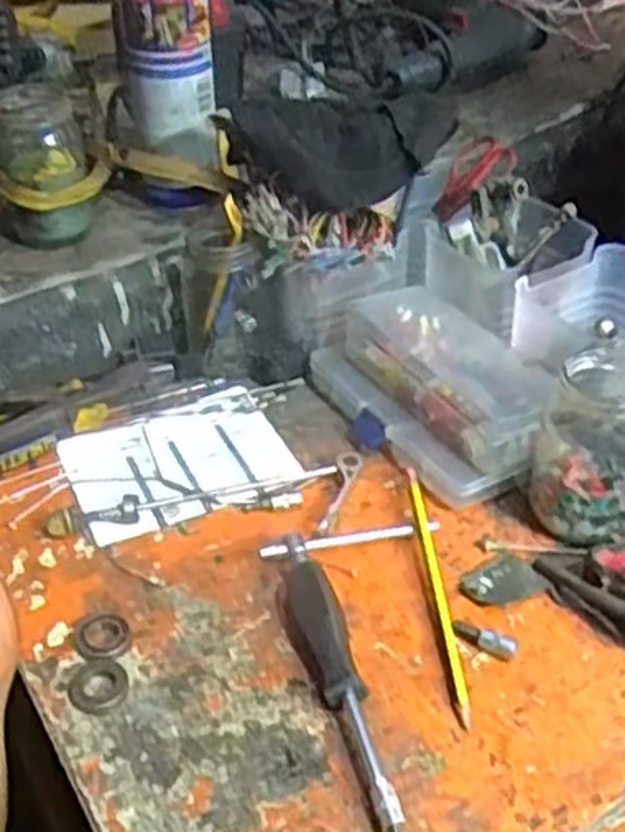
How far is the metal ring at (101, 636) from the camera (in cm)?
53.5
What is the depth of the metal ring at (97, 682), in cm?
51.0
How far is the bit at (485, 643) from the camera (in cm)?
52.6
